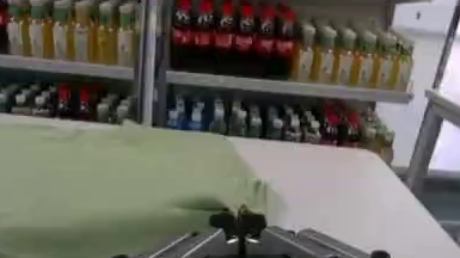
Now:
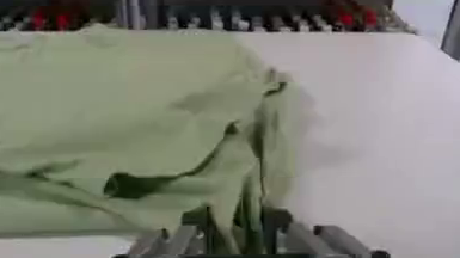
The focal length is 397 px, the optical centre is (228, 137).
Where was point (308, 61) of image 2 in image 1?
[286, 170]
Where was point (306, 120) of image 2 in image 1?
[277, 220]
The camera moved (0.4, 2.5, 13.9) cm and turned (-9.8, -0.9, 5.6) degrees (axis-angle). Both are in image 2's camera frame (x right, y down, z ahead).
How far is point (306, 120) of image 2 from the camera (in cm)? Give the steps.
In image 1: (277, 220)
Lens distortion: small
With the camera's turn undone = (277, 220) rotated by (9.8, 0.9, -5.6) degrees = (287, 146)
Disparity in y = 146 - 120 = 26 px
Pixels from centre = 146 - 137 = 9 px
Depth = (focal length * move down - pixels from centre * move ahead) / disparity = (397 * 2.5 - 9 * 13.9) / 26 = (992.5 - 125.1) / 26 = 867.4 / 26 = 33.4 cm
